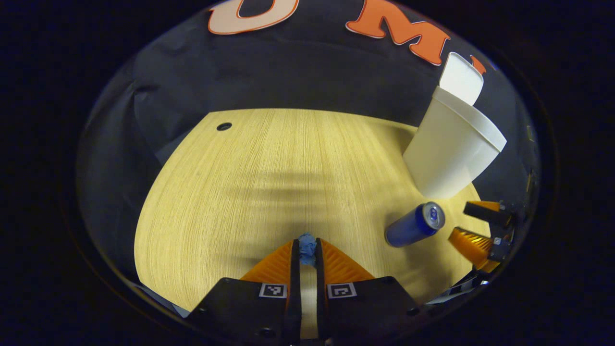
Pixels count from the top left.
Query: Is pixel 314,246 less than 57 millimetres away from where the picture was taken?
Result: No.
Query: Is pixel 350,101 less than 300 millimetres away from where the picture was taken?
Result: No.
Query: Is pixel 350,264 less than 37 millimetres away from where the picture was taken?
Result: No.
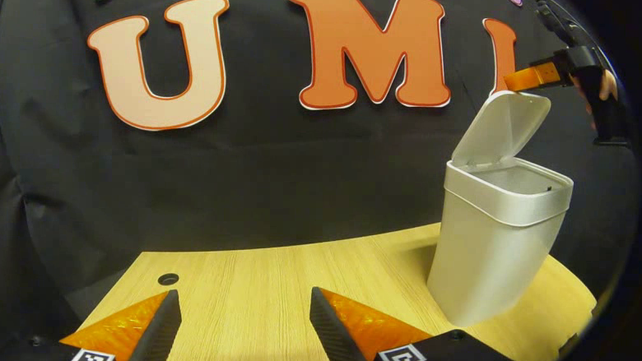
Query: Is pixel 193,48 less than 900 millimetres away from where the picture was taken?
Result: Yes.
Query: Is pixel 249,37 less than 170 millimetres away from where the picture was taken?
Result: No.
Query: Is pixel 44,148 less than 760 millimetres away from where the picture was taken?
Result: Yes.
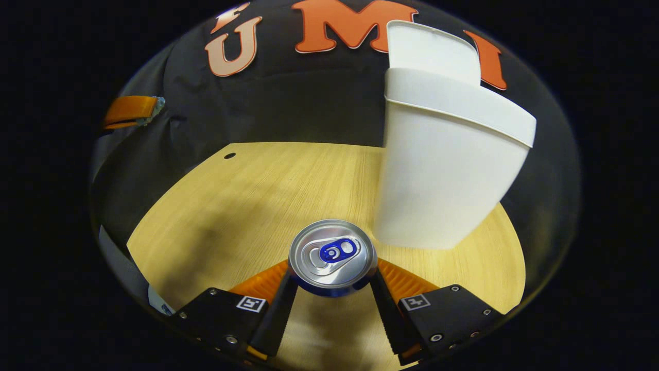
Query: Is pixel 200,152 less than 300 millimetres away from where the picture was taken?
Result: No.
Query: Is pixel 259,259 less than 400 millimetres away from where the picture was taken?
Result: Yes.
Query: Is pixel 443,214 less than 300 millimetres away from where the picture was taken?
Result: Yes.
